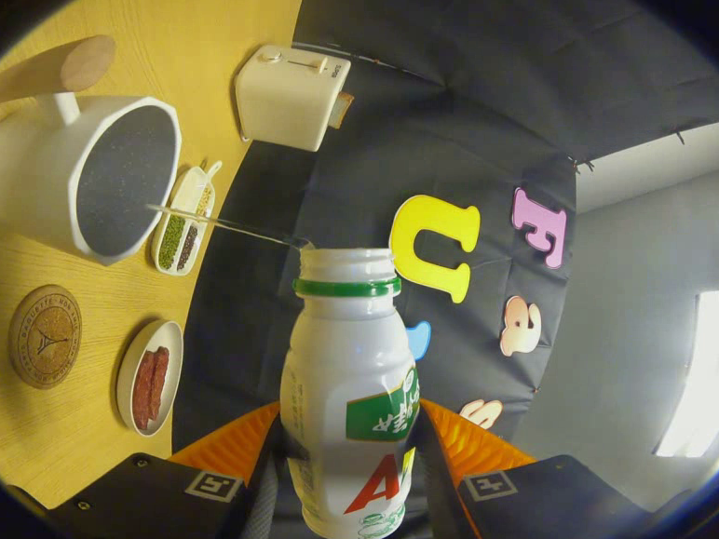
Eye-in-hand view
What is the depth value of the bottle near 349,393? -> 3.7 in.
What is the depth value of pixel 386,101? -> 33.2 in.
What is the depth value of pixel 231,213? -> 27.0 in.
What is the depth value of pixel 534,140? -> 40.1 in.
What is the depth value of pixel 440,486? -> 2.8 in.
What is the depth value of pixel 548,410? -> 50.7 in.
